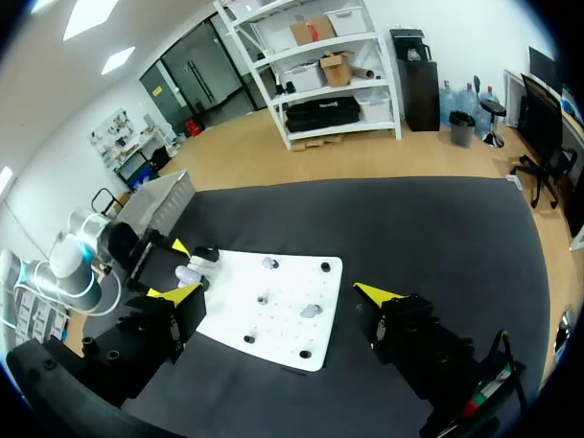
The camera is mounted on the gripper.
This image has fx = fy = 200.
Q: Let me know the depth of the spot at x=246, y=155. In cm, please. Just the number.
A: 234
Q: Let me know the depth of the spot at x=173, y=144. In cm, please. Just the number.
A: 394
Q: Let me know the depth of the spot at x=179, y=149. In cm, please. Just the number.
A: 399
Q: Let me know the depth of the spot at x=224, y=109. In cm, please. Just the number.
A: 372
Q: Let me know the depth of the spot at x=380, y=154. In cm, please. Just the number.
A: 156
Q: Let me know the depth of the spot at x=401, y=104. In cm, please. Just the number.
A: 170
